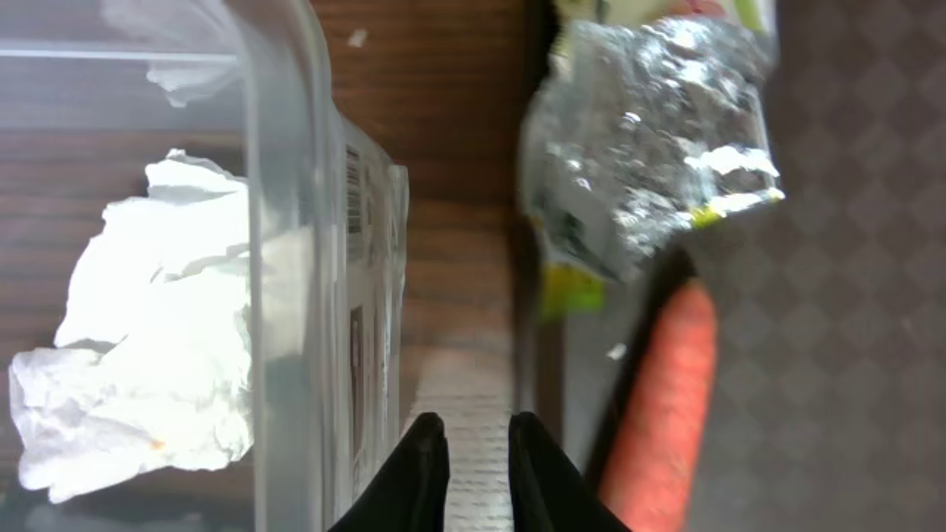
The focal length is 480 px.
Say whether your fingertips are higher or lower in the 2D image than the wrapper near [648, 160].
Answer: Lower.
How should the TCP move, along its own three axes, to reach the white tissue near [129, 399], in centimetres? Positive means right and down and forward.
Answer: (-10.6, 2.8, 4.2)
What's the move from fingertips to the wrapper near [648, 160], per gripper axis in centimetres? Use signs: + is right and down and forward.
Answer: (4.4, -4.3, 5.0)
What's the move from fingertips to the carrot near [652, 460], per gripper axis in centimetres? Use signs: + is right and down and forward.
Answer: (5.0, 3.5, 2.6)
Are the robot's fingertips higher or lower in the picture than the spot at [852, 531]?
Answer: Higher.
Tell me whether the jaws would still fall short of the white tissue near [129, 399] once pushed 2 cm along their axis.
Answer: Yes.
